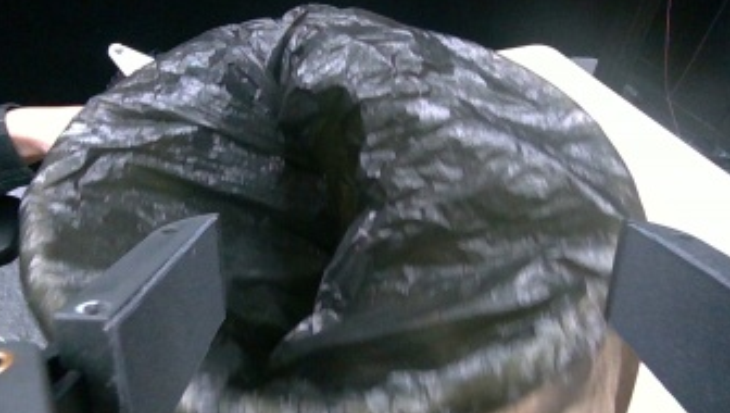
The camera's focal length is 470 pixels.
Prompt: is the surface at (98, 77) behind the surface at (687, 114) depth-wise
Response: no

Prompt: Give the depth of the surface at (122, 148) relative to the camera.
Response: 18.2 cm

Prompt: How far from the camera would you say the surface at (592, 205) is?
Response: 15.2 cm

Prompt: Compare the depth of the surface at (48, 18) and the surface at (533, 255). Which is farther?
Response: the surface at (48, 18)

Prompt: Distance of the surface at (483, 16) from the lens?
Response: 127.2 cm

